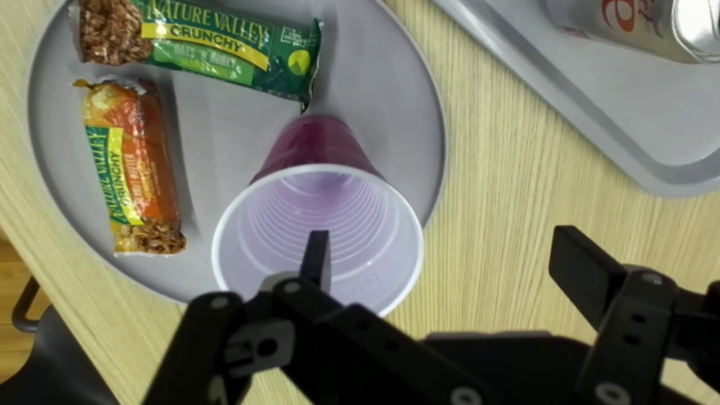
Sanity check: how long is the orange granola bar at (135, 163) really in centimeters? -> About 11.6 centimetres.
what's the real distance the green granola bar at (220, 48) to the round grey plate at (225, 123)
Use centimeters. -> About 5.8 centimetres.
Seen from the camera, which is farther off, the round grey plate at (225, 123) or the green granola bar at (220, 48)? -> The round grey plate.
